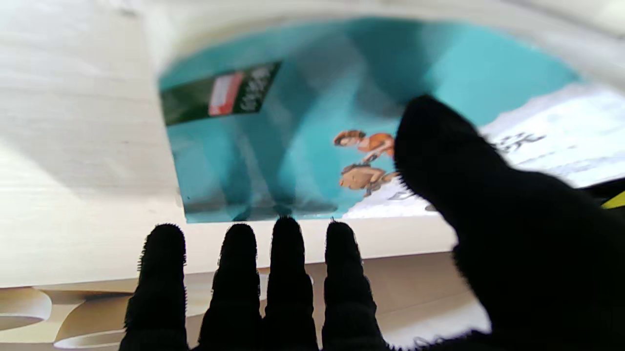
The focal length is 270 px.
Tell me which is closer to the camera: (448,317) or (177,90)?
(177,90)

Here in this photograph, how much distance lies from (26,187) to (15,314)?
347 millimetres

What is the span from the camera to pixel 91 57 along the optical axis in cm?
7.4

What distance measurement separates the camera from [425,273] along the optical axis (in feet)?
1.607

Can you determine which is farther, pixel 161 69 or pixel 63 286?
pixel 63 286

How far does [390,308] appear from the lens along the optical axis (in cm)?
44.2

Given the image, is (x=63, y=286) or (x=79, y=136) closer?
(x=79, y=136)

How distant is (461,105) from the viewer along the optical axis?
102mm

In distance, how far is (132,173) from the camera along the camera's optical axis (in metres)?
0.130

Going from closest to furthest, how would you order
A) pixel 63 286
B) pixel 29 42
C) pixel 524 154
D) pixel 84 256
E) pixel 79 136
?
pixel 29 42
pixel 79 136
pixel 524 154
pixel 84 256
pixel 63 286

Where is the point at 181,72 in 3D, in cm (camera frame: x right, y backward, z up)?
(-3.5, -7.7, 3.0)

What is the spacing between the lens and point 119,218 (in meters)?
0.174

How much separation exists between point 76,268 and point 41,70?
0.266m

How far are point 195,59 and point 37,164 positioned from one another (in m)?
0.097

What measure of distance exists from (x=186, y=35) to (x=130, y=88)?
0.032 meters

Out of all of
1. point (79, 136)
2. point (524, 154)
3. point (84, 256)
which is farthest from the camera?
point (84, 256)

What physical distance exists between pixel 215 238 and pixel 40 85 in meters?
0.186

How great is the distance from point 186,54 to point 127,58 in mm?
19

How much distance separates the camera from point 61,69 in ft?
0.248

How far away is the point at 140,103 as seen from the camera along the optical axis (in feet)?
0.299

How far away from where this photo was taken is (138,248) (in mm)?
232

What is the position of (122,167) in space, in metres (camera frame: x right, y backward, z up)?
(-0.083, -0.124, 0.003)

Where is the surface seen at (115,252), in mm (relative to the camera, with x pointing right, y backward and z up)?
(-162, -232, -68)
